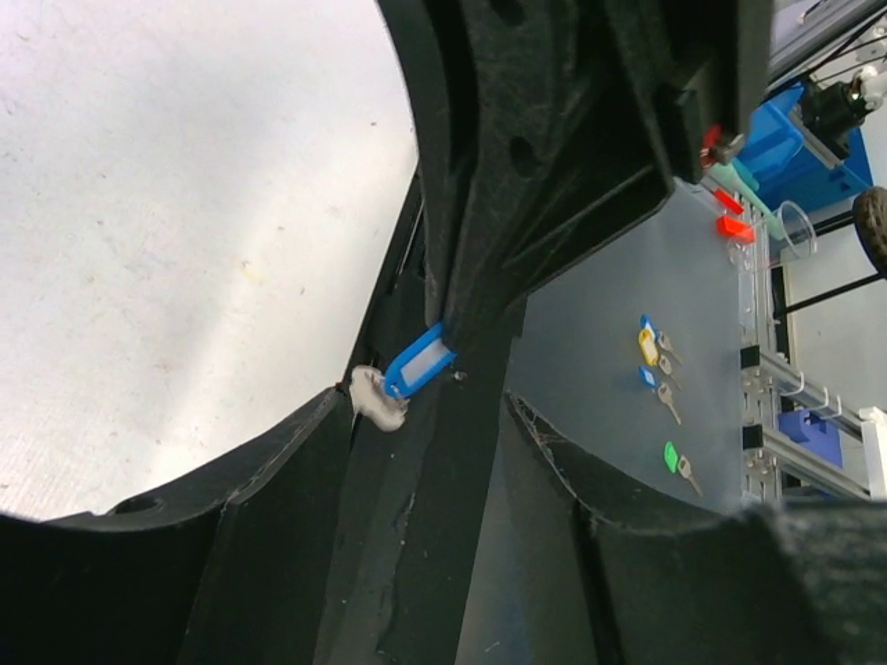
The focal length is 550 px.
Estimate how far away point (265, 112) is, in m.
0.48
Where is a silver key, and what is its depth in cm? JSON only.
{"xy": [663, 391], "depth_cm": 64.3}
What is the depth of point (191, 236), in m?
0.42
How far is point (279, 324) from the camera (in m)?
0.43
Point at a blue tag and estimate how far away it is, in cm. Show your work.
Position in the image: (426, 356)
Edges: (385, 392), (442, 343)
Span in the image = sqrt((442 - 385)^2 + (392 - 343)^2) = 75 px
Actual span: about 2.4 cm
Distance = focal length * actual span / span in the image = 550 * 2.4 / 75 = 17.6 cm
